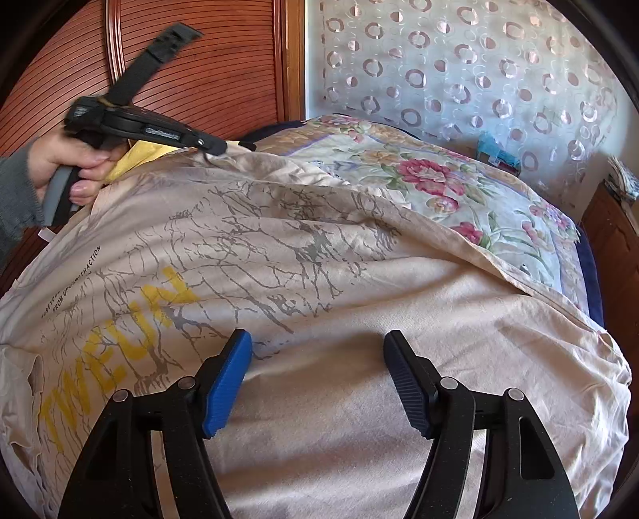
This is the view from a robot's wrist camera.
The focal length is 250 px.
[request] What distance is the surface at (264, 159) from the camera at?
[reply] Around 22 cm
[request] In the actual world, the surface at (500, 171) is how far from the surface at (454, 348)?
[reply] Around 113 cm
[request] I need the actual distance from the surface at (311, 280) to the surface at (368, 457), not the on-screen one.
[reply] Around 10 cm
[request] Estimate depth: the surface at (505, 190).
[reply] Around 75 cm
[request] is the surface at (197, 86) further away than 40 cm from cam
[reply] Yep
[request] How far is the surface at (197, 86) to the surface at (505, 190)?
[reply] Around 121 cm
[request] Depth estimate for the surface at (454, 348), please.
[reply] Around 11 cm
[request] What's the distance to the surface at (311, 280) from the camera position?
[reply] Around 14 cm
